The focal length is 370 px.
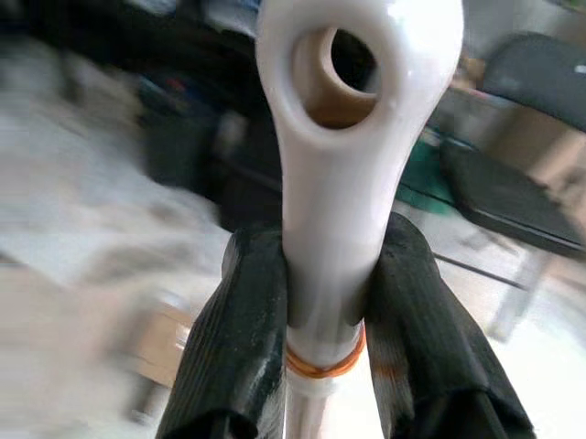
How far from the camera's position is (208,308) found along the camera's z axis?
0.228ft

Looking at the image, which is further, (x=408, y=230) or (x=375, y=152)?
(x=408, y=230)

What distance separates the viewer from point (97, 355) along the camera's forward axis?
773 mm

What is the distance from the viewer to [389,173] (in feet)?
0.211

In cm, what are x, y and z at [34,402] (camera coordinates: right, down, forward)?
(-52.0, 37.3, 74.9)

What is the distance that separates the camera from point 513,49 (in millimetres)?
904

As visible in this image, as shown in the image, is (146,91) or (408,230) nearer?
(408,230)

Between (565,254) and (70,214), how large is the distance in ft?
3.915

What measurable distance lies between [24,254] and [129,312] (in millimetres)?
270

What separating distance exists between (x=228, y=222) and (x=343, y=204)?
97.1 centimetres

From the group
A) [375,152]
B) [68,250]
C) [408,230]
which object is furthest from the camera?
[68,250]

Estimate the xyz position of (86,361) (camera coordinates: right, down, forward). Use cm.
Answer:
(-42.9, 29.9, 76.8)

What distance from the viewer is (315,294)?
7.9 centimetres

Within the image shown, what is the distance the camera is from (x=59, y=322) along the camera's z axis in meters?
0.783

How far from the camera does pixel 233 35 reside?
0.944 meters

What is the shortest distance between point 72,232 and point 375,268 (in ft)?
3.197

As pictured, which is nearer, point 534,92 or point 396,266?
point 396,266

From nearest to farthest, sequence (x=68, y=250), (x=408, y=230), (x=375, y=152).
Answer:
1. (x=375, y=152)
2. (x=408, y=230)
3. (x=68, y=250)

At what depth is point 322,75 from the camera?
66 millimetres

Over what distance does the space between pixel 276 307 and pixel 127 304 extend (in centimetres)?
86.0

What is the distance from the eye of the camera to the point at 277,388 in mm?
61

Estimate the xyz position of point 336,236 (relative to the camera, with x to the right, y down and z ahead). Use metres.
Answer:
(0.008, 0.004, 0.069)

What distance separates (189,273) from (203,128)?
1.197 ft
